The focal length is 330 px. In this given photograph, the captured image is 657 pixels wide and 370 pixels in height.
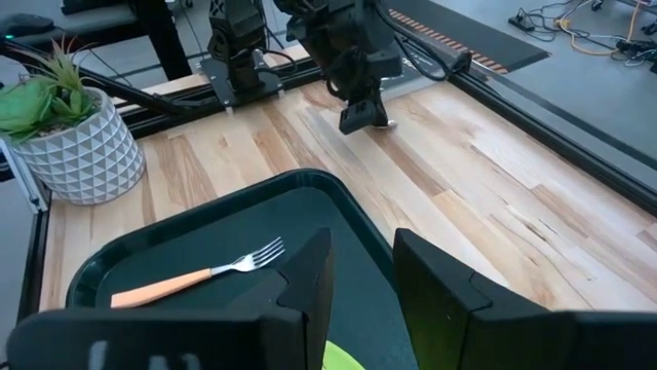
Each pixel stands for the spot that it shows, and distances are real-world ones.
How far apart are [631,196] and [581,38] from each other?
316.7 cm

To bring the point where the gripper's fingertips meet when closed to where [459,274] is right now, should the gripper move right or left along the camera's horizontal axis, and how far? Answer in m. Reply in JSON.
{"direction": "right", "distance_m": 0.017}

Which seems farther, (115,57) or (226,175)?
(115,57)

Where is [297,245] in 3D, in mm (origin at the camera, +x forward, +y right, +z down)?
(430, -48, 73)

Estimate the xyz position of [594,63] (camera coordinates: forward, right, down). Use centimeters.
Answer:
(251.7, 199.5, -96.2)

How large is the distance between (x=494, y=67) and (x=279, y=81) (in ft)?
7.929

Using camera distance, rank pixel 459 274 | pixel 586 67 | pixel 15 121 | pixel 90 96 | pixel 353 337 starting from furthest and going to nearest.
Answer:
pixel 586 67 → pixel 90 96 → pixel 15 121 → pixel 353 337 → pixel 459 274

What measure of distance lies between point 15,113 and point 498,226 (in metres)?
0.635

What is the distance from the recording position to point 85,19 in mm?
918

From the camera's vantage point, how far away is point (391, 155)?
0.540 m

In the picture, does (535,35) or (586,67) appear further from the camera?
(535,35)

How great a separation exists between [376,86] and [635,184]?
1.250 ft

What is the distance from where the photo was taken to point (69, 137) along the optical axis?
1.420 ft

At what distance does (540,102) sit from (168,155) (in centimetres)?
239.9

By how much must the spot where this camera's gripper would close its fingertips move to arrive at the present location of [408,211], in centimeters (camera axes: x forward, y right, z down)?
(35.3, 9.2, 1.3)

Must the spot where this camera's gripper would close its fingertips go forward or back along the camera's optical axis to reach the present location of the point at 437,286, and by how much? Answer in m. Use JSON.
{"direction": "back", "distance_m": 0.040}

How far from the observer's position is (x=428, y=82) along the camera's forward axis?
672 mm

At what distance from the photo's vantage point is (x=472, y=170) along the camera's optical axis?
506 mm

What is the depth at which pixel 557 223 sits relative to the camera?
0.432 meters

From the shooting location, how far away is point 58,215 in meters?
0.502

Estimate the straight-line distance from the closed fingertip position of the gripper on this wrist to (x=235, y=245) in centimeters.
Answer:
36.0

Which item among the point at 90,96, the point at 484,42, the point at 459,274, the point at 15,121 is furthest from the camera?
the point at 484,42

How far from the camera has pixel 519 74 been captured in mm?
2463

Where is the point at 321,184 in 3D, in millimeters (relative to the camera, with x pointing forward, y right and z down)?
(485, -18, -6)

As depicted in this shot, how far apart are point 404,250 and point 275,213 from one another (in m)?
0.391

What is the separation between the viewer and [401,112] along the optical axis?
2.031 feet

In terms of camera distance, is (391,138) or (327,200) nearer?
(327,200)
